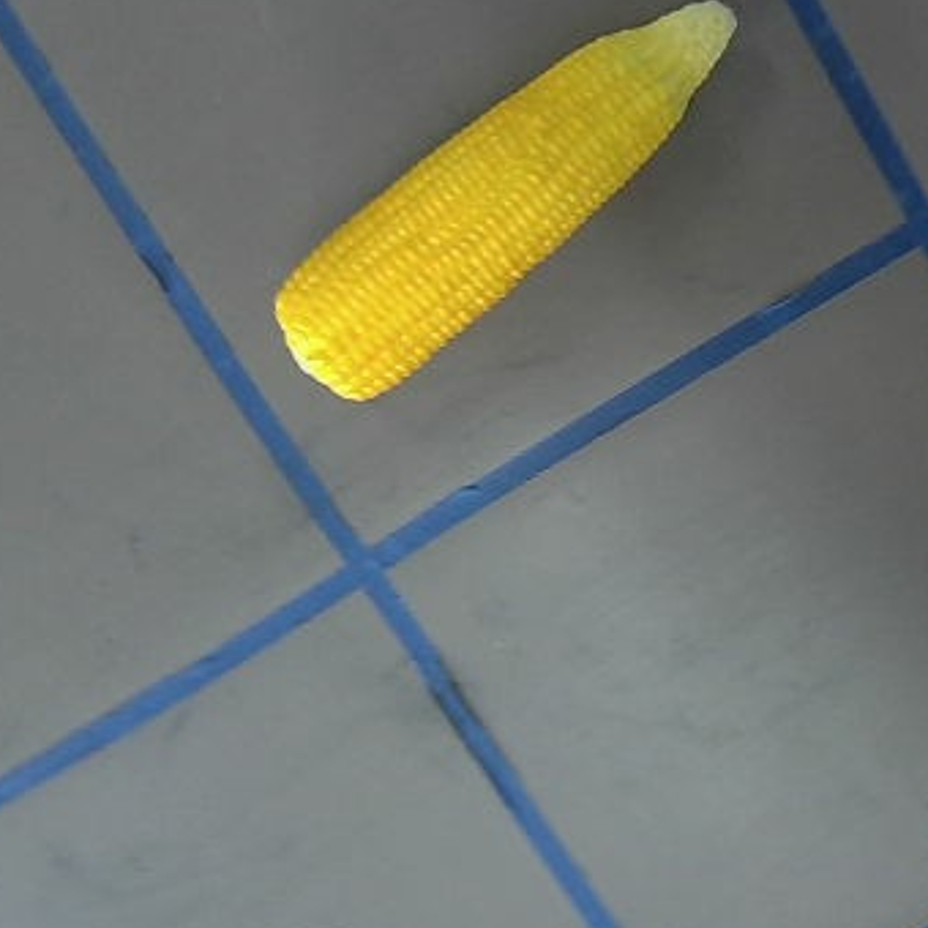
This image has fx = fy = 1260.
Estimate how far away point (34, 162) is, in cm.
44.3
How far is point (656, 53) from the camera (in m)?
0.408
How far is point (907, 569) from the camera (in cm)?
46.8
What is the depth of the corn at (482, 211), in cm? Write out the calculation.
Actual span ≈ 18.4 cm
Opposite edges: (299, 364), (727, 8)
Span in pixels = √((727 - 299)² + (364 - 8)²) = 557 px
Depth = focal length · actual span / span in pixels = 1260 · 18.4 / 557 = 41.6 cm
